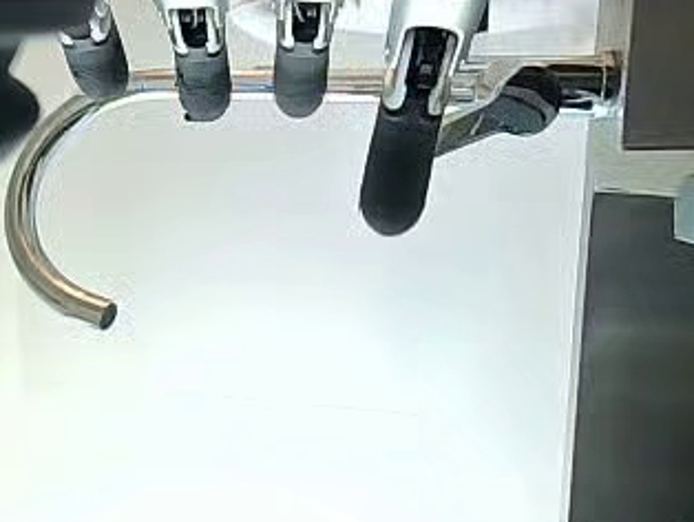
1. How far into the scene is the spot at (670, 301), counting from the camera (centimeters)? No need to be exact.
52
2. distance the spot at (650, 251) and the spot at (657, 470)
In centimeters, please. No need to be exact.
15
3. Give me the depth of the spot at (180, 47). In centimeters, please. No need to be exact.
17
